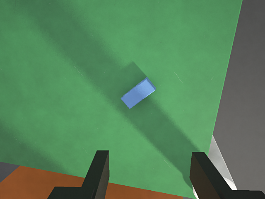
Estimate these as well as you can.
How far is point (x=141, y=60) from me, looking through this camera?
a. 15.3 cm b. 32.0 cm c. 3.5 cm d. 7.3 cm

b. 32.0 cm

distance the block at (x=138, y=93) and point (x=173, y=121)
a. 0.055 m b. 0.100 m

b. 0.100 m

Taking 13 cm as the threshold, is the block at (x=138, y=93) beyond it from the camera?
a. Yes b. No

a. Yes

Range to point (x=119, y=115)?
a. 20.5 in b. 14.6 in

b. 14.6 in

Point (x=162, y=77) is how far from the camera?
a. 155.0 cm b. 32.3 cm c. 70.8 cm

b. 32.3 cm

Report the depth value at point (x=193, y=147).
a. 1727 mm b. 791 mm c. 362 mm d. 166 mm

c. 362 mm

